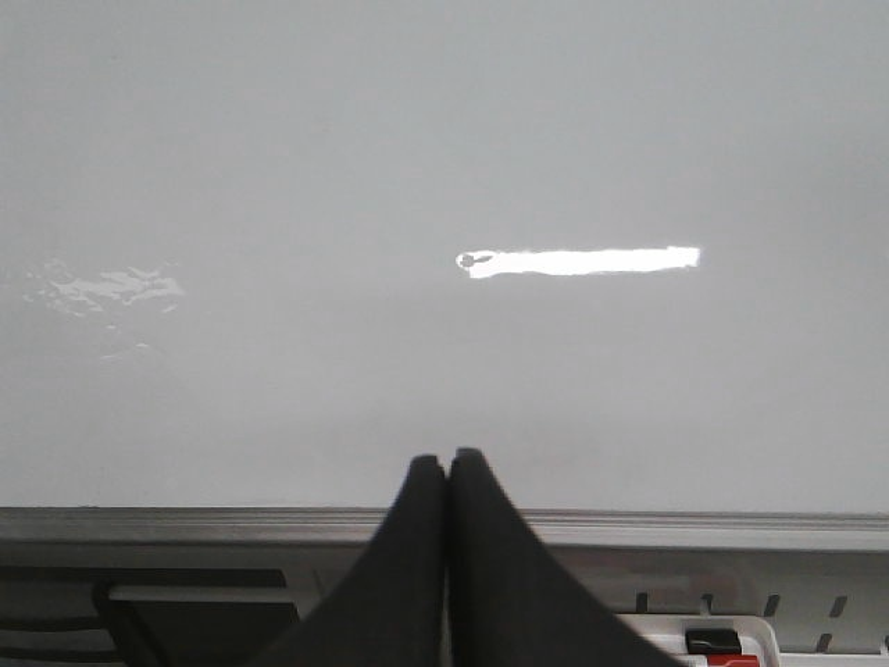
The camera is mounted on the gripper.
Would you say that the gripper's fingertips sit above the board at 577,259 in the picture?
no
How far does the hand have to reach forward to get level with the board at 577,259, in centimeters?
23.0
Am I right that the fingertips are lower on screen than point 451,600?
no
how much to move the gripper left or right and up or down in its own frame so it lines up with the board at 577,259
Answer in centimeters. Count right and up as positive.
6.6, -2.1
